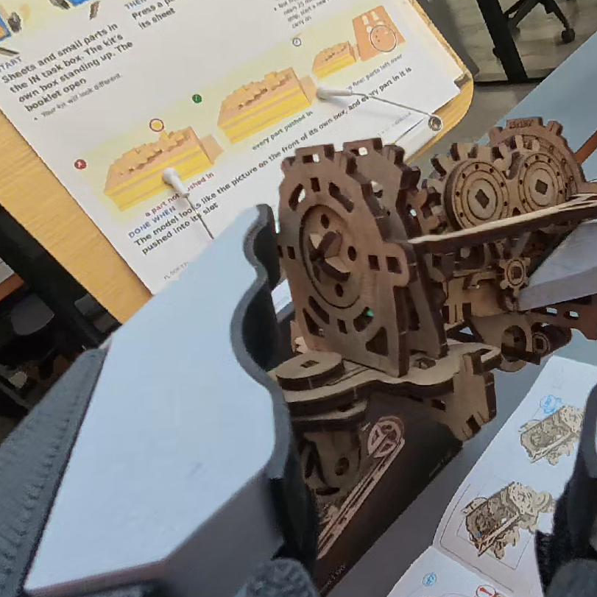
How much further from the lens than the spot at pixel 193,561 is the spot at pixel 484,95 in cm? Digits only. 264.4
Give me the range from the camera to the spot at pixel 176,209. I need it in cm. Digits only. 43.8
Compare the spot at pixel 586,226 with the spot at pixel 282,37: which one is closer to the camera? spot at pixel 586,226
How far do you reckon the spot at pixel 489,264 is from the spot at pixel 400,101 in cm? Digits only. 36.2
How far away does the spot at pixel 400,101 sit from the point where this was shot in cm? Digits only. 46.3
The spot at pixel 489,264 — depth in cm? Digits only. 13.6
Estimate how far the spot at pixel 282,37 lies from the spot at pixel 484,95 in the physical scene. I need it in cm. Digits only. 257.6
